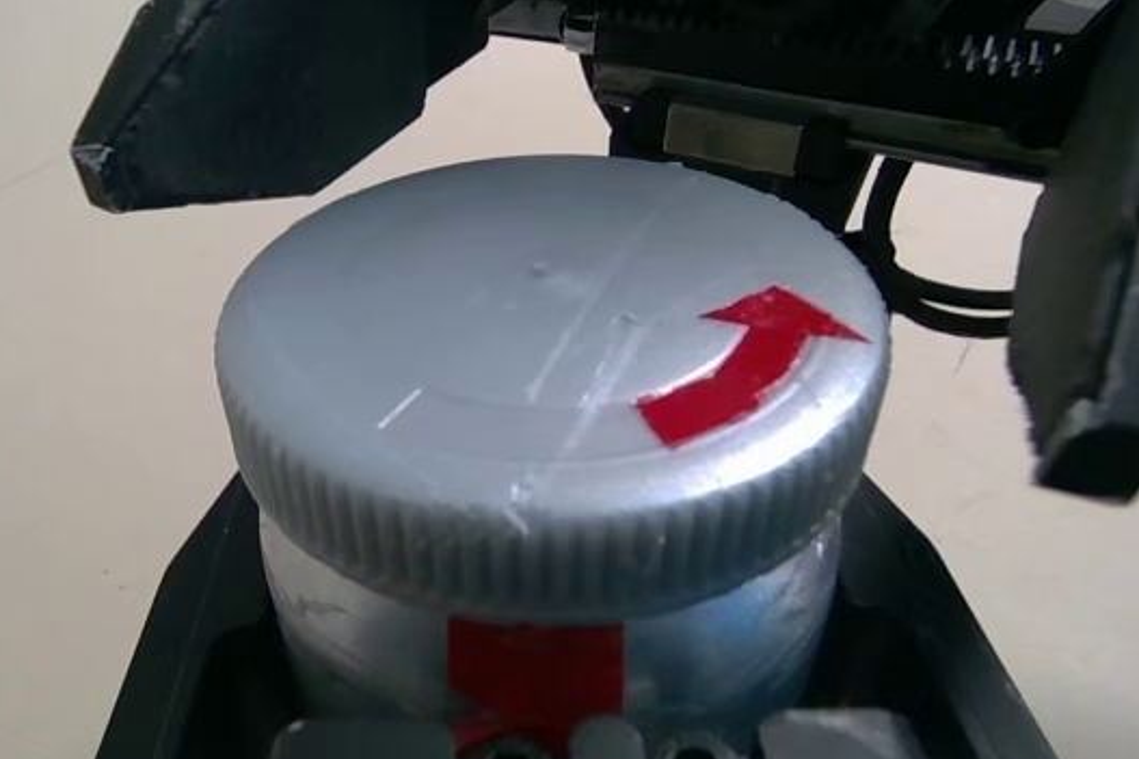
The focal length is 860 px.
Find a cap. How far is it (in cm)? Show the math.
Position in the image: (530, 336)
Endpoints: (221, 389), (882, 389)
Size in the image = 882 - 221 = 661 px
Actual size ≈ 5.5 cm
Depth = focal length * actual size / size in the image = 860 * 5.5 / 661 = 7.2 cm
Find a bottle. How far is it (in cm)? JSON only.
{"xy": [349, 617], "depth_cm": 7.3}
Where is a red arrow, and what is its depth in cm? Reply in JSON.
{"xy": [744, 366], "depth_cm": 7.0}
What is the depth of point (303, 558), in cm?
7.5
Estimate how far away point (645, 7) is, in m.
0.138
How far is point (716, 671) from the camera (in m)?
0.071
